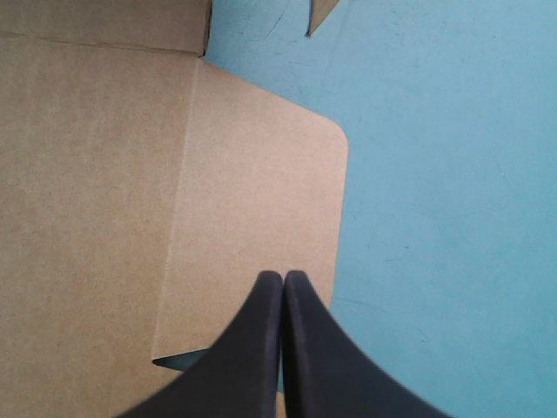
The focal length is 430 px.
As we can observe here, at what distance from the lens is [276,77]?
351 mm

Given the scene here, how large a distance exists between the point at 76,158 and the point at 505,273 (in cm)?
31.3

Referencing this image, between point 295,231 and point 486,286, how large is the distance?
0.14 metres

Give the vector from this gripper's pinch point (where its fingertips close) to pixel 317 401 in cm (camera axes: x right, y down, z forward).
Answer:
(0.4, -0.1, -5.9)

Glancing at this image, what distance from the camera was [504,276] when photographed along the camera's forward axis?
31.4 cm

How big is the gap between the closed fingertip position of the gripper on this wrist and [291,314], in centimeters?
2.9

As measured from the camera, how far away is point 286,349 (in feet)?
0.32

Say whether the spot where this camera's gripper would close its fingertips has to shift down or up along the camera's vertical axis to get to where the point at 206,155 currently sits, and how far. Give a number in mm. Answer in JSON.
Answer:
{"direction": "up", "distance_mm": 56}

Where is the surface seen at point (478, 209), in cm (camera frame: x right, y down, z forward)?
(15.3, 1.6, 33.0)

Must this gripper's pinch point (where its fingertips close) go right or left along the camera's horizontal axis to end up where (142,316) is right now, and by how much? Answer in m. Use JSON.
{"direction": "left", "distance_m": 0.087}

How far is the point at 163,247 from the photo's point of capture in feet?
0.94

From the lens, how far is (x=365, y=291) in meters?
0.30

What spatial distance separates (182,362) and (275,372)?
0.729ft

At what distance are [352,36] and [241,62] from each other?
0.10 m

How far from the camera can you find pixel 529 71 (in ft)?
1.24

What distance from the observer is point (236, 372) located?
0.07 m

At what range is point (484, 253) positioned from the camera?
319mm

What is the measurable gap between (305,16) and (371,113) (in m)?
0.11

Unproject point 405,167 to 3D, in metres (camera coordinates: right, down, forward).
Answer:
(0.099, -0.017, 0.335)

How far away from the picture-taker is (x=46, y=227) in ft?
0.91

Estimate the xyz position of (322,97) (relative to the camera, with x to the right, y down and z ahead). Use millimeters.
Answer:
(36, -75, 349)

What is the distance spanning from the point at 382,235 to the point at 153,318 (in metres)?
0.17
